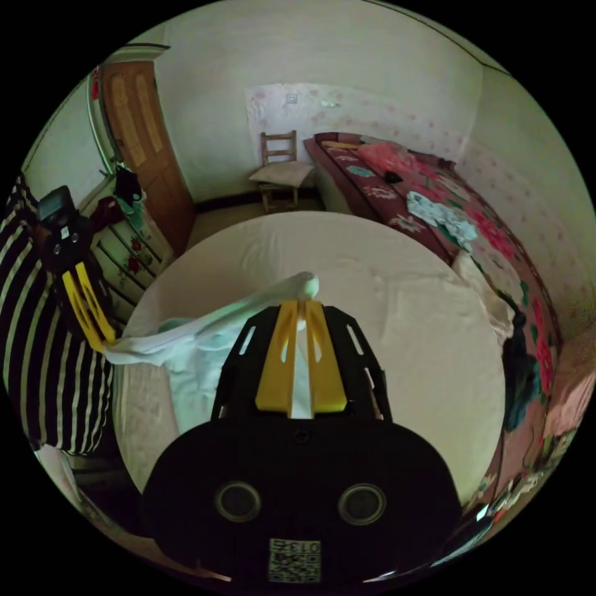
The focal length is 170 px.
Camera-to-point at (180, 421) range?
25.8 cm
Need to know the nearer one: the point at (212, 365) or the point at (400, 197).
The point at (212, 365)
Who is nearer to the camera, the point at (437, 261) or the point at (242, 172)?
The point at (437, 261)
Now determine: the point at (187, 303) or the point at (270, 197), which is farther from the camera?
The point at (270, 197)
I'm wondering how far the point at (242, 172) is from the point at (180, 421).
219.8 cm
